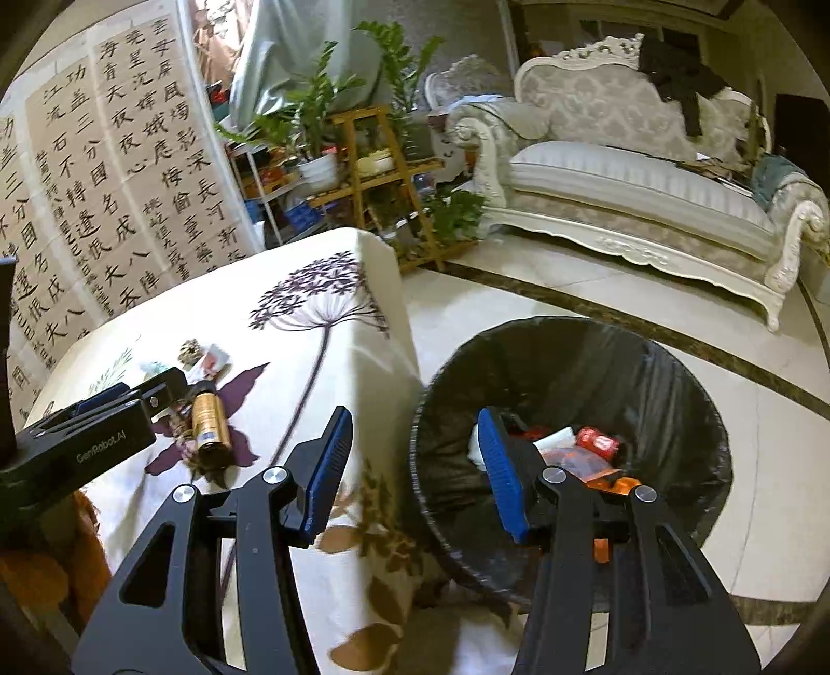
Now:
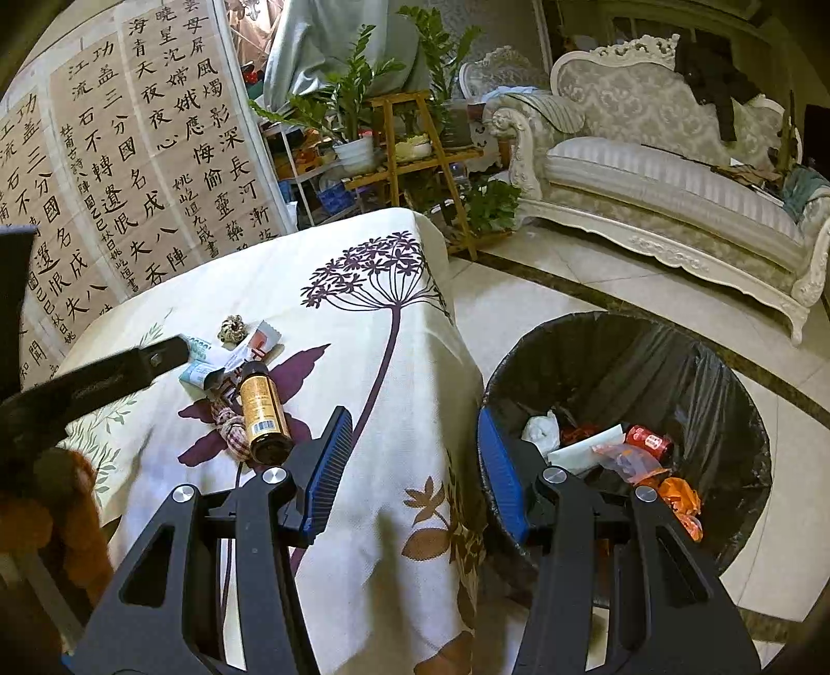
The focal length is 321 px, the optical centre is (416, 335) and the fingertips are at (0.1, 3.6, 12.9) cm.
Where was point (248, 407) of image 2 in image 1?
[196, 420]
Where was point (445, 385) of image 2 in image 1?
[371, 397]
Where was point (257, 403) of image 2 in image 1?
[204, 416]
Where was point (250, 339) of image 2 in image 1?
[203, 360]
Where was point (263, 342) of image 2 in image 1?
[214, 363]
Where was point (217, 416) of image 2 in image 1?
[174, 430]
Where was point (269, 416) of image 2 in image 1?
[212, 428]
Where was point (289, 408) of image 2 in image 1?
[233, 421]
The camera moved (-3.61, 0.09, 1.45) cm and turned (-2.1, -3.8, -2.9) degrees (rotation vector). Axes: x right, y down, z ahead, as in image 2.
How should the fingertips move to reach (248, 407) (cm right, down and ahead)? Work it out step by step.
Same point in image 1: (196, 420)
Lens distortion: too large to triangulate
Estimated depth ≈ 15.6 cm
Right of the camera ≈ -9.2 cm
Down from the camera ≈ 3.9 cm
Offset = (right, down, depth) - fingertips = (-9.2, 3.9, 15.6) - (0.1, 3.6, 12.9) = (-9.3, 0.3, 2.7) cm
Between the fingers? no
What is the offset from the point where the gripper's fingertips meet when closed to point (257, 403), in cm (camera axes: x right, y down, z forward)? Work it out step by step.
Same point in image 1: (204, 416)
Lens distortion: too large to triangulate
Estimated depth ≈ 15.7 cm
Right of the camera ≈ -8.7 cm
Down from the camera ≈ 3.7 cm
Offset = (right, down, depth) - fingertips = (-8.7, 3.7, 15.7) - (0.1, 3.6, 12.9) = (-8.8, 0.1, 2.8) cm
Between the fingers? no
